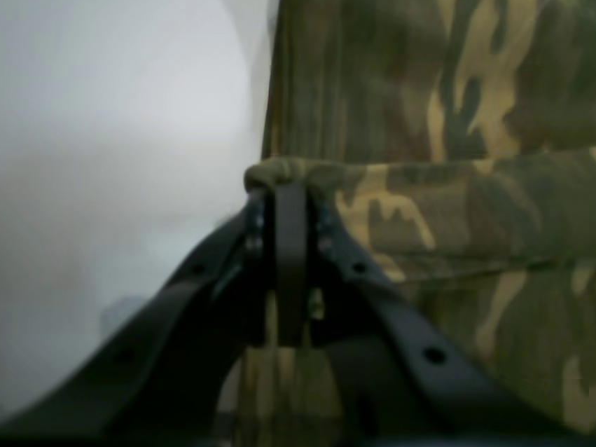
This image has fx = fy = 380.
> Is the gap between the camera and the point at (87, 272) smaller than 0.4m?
Yes.
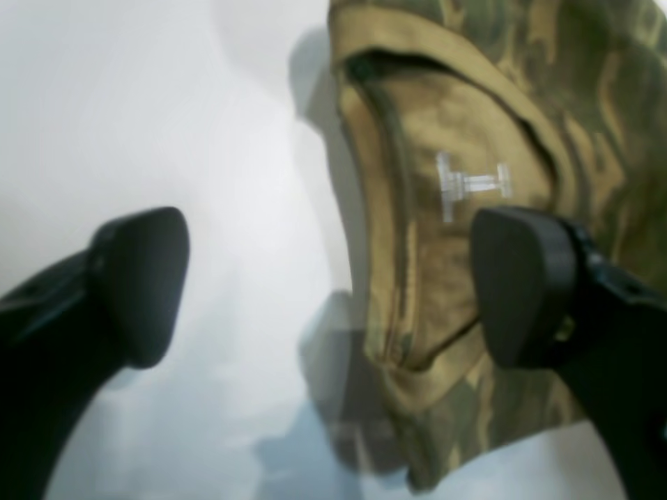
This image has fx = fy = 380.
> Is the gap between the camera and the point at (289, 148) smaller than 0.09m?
No.
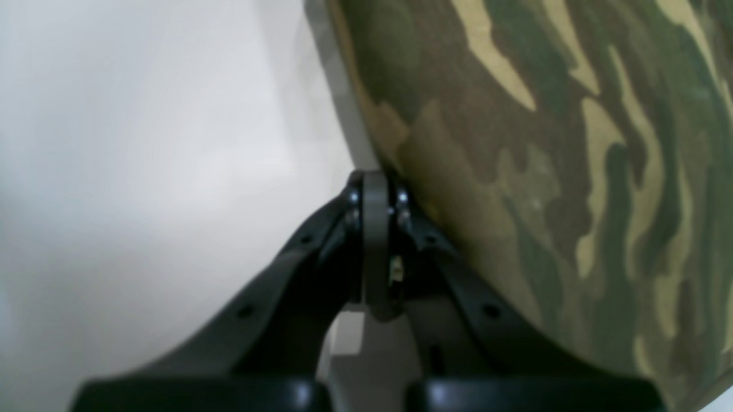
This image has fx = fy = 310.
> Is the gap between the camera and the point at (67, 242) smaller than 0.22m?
Yes.
